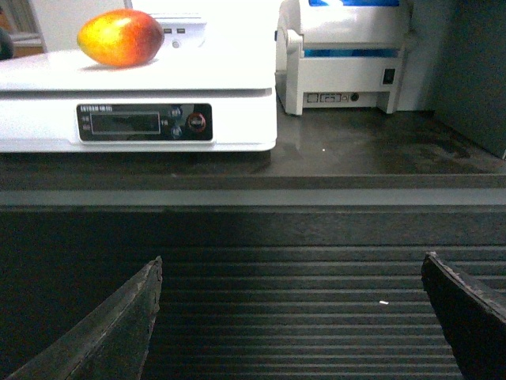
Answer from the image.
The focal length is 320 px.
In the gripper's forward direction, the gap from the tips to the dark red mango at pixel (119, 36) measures 29.0 cm.
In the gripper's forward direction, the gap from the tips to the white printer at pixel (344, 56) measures 41.8 cm.
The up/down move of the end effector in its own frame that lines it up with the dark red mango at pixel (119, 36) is 4.8 cm up.
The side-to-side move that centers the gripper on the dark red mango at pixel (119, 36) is 15.7 cm left.
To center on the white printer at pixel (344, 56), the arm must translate right.
